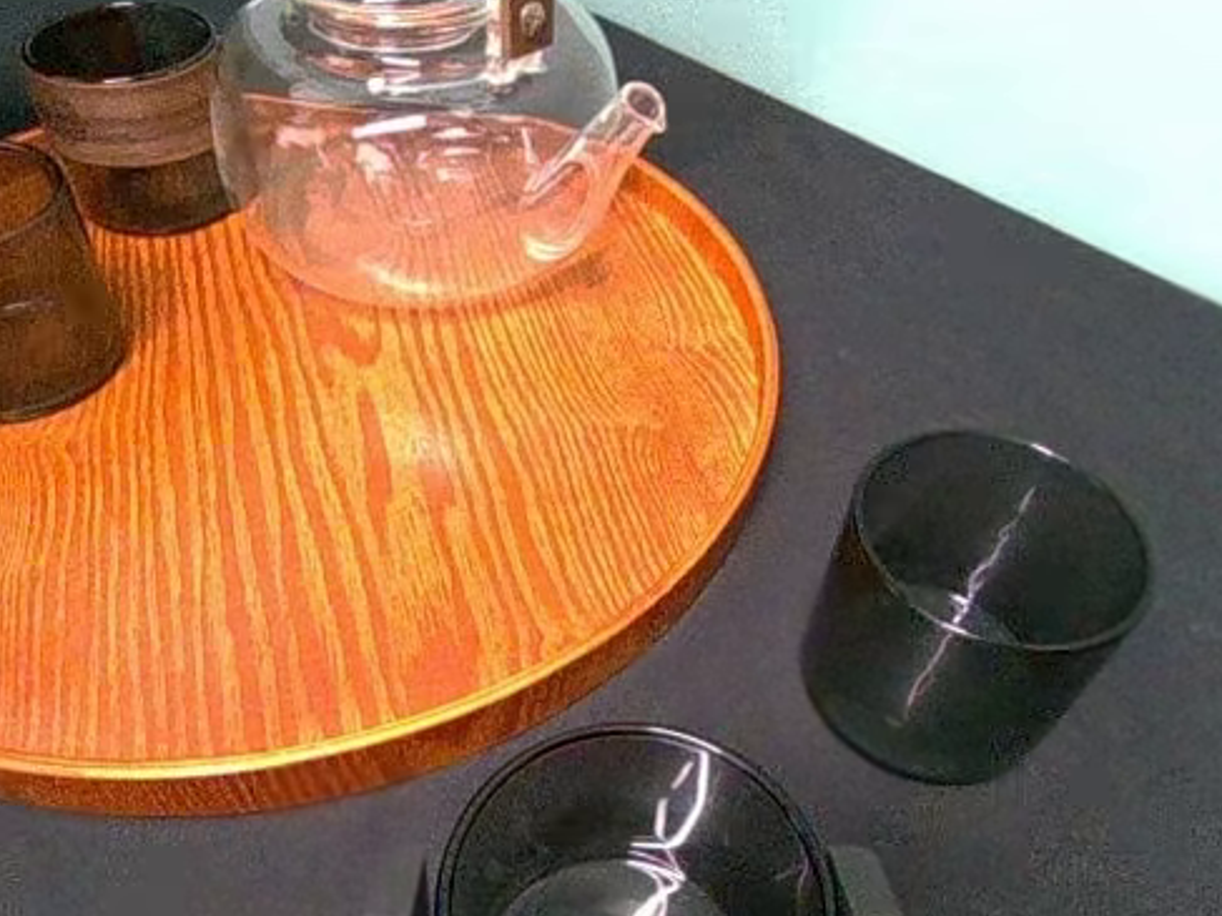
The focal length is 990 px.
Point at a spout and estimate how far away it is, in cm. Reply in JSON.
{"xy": [568, 199], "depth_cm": 31.2}
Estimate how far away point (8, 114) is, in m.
0.438
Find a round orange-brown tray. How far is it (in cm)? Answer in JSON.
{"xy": [340, 540], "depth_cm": 27.7}
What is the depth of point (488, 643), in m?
0.256
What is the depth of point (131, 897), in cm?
21.4
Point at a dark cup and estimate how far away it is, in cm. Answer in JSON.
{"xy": [984, 583], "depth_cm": 26.4}
